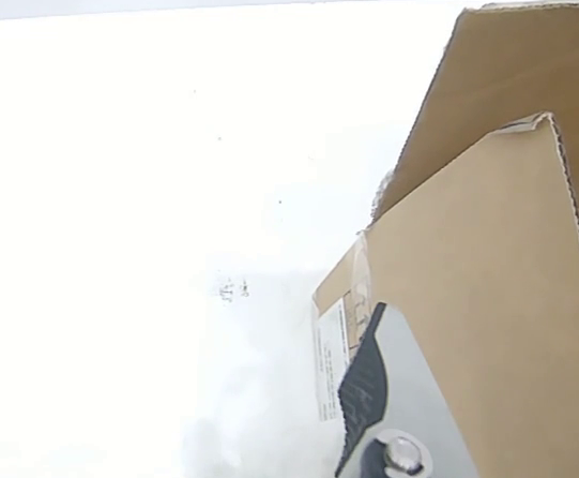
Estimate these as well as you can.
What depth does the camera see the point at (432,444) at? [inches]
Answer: 4.0 inches
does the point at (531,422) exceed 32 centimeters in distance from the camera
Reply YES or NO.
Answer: NO
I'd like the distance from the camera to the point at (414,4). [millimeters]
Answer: 538 millimeters
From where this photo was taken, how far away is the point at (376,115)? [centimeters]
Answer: 50.0 centimeters
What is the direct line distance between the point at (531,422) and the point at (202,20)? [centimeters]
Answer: 45.7 centimeters
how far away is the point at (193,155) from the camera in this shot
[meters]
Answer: 0.465 meters
